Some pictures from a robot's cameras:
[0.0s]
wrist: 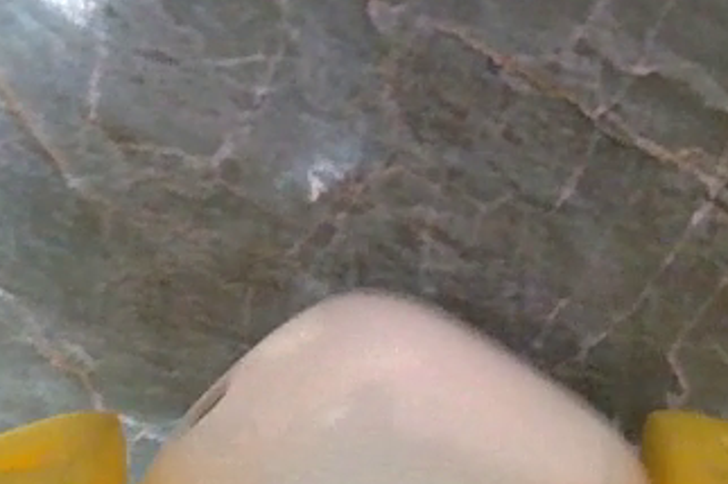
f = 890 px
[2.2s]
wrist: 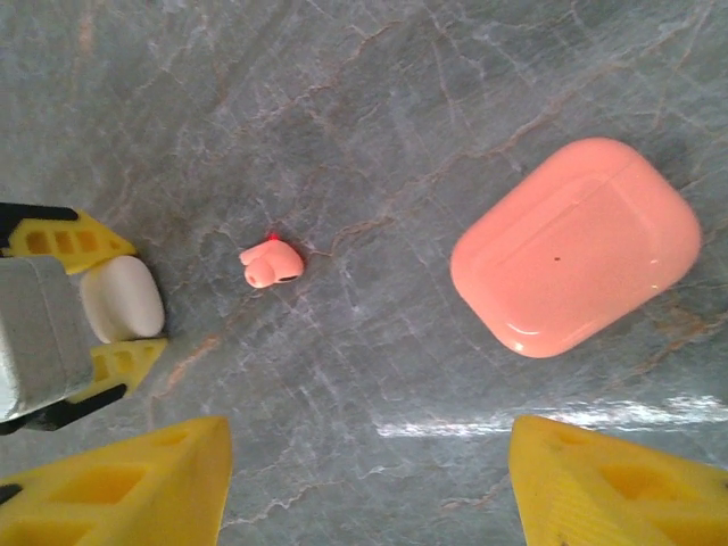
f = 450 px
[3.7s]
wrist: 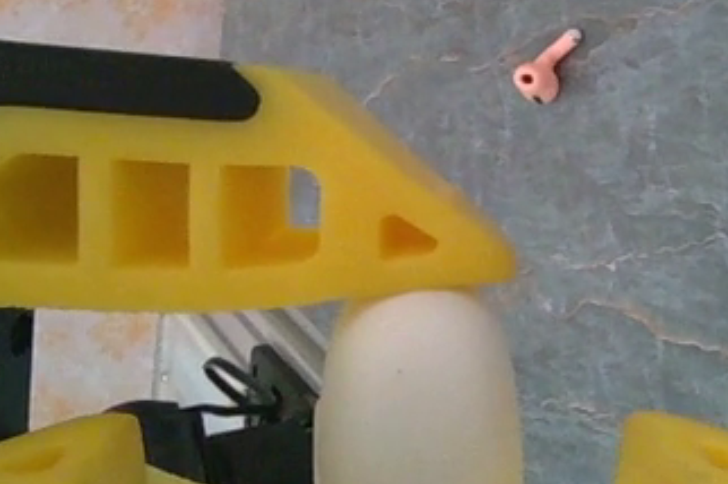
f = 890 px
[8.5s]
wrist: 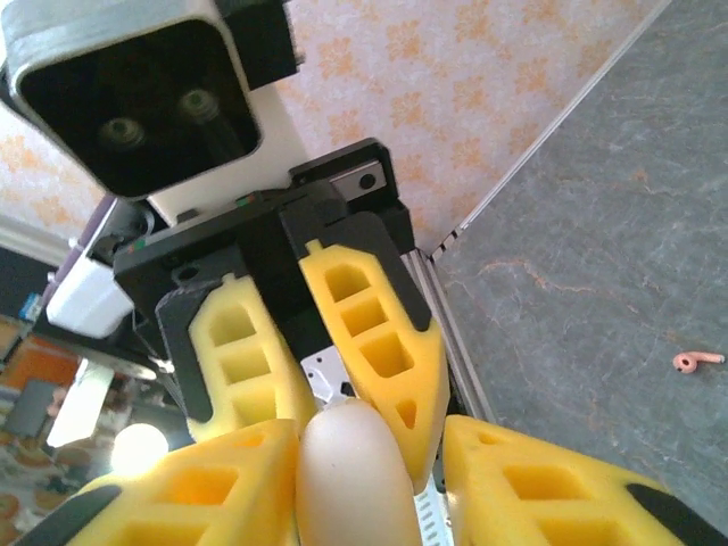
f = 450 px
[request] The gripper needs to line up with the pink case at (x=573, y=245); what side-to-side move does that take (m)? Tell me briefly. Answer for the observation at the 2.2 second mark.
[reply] Estimate: 0.052 metres right.
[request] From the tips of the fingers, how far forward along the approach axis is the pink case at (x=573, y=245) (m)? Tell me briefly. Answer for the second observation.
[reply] 0.036 metres.
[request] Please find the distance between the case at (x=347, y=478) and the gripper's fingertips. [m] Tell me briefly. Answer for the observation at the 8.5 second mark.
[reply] roughly 0.017 metres
